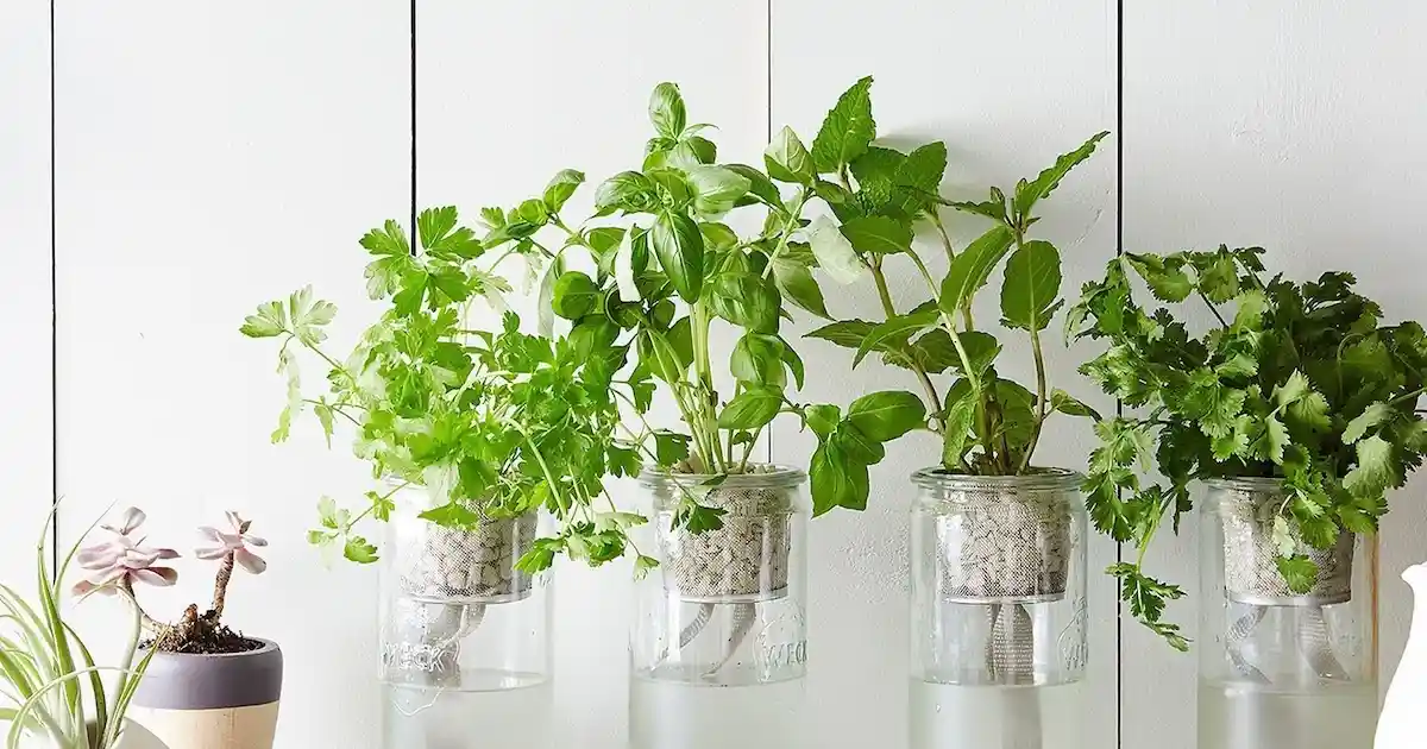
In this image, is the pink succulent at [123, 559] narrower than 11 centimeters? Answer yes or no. yes
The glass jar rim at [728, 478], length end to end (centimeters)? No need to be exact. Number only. 9
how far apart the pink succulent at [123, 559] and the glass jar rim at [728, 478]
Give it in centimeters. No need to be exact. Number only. 33
